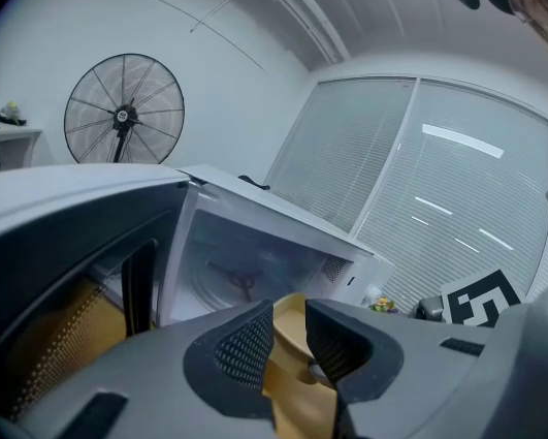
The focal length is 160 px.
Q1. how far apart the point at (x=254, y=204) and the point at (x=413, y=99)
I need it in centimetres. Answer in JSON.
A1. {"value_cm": 144.9}

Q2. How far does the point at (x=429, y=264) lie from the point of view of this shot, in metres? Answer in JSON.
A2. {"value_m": 0.569}

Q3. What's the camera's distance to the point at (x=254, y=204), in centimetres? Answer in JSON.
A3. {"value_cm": 17.1}

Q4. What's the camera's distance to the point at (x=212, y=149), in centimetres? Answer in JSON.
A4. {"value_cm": 137.1}

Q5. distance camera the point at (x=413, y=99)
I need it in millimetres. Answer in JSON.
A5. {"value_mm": 718}

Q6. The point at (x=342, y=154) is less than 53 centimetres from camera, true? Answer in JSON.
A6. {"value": false}

